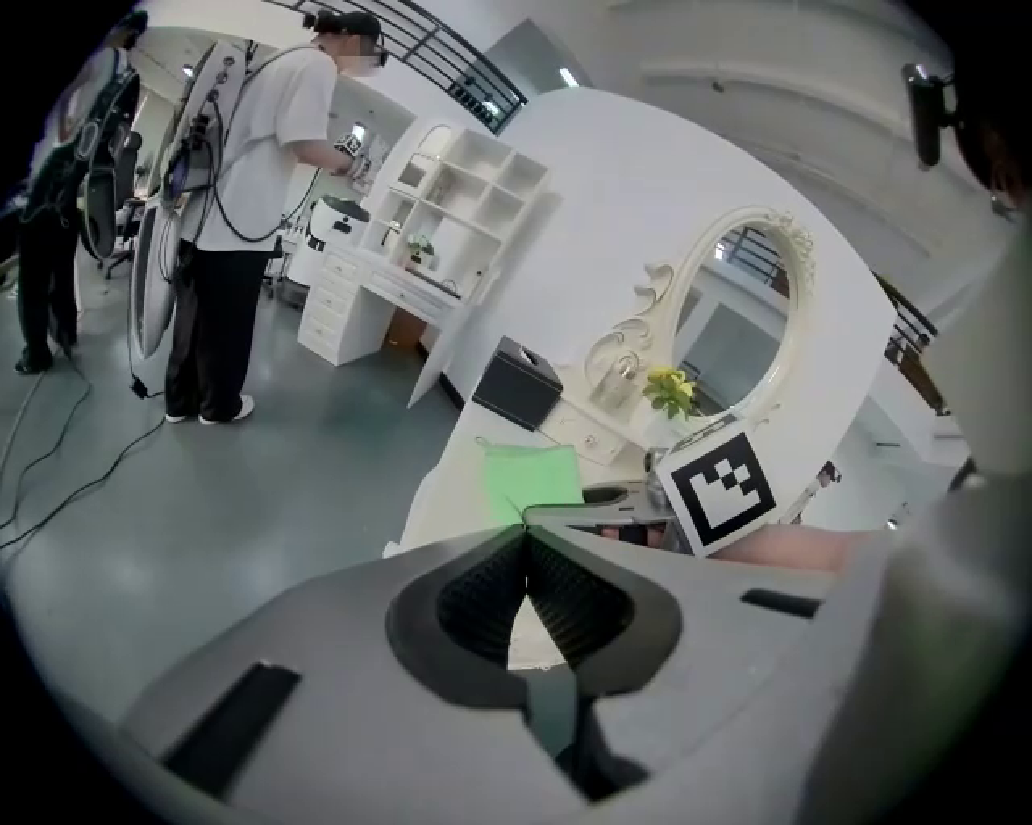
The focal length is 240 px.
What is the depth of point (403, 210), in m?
1.511
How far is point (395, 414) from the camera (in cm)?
144.3
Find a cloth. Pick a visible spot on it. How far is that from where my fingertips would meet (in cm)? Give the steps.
Where the fingertips would meet: pixel (535, 519), depth ~ 11.0 cm
Cloth: pixel (536, 477), depth ~ 22.3 cm
Forward = object depth - fingertip depth = 22.3 - 11.0 = 11.3 cm
Right of the fingertips ~ 0.9 cm
Down from the fingertips ~ 1.3 cm
Total distance = sqrt(forward**2 + right**2 + down**2) = sqrt(11.3**2 + 0.9**2 + 1.3**2) = 11.4 cm
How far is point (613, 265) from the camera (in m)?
1.277
